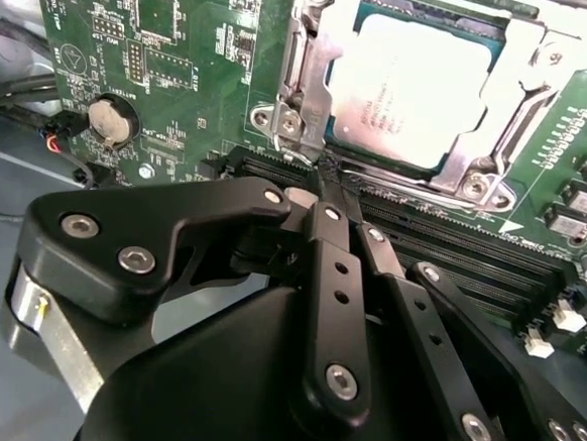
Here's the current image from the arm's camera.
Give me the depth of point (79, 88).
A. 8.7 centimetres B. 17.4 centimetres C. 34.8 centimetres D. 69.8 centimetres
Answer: B
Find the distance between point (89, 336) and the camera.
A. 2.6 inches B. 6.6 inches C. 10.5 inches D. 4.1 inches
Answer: A
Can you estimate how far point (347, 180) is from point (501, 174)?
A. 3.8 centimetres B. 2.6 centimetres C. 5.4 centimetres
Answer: C
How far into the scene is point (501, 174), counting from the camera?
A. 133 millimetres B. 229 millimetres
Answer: A
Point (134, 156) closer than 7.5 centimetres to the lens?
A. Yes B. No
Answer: B
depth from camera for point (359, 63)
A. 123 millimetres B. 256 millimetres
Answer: A
